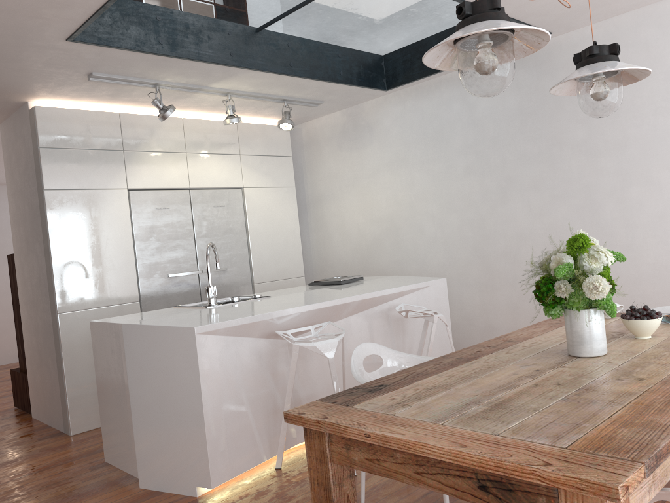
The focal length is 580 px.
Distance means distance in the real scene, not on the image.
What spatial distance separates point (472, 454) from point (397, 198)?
13.5 feet

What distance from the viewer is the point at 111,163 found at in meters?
4.61

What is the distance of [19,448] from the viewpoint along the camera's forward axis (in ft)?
13.5

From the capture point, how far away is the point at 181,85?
4291 millimetres

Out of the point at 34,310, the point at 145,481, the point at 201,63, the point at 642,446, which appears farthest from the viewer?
the point at 34,310

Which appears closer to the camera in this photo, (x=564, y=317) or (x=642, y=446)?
(x=642, y=446)

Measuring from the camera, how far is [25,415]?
5.05 meters

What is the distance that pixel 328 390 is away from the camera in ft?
11.8

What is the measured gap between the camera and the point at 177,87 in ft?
14.1

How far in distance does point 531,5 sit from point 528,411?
280cm

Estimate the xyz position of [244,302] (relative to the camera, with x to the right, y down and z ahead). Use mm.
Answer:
(-571, 324, 3659)

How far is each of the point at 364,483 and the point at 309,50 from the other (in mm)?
3202

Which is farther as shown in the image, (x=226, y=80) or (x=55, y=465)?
(x=226, y=80)

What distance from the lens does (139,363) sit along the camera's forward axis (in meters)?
3.10

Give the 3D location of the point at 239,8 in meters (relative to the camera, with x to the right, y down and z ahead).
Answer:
(-0.62, -1.59, 3.80)

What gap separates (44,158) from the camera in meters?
4.27

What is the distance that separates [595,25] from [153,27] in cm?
290

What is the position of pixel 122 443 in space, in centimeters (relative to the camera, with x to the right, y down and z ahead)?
(-120, 109, 328)

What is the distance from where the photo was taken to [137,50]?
352cm

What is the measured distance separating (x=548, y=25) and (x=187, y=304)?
3.05 meters

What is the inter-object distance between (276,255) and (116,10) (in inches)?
109

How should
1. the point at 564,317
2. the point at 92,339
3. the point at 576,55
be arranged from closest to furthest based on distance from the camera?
1. the point at 564,317
2. the point at 576,55
3. the point at 92,339

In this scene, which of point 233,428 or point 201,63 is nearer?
point 233,428
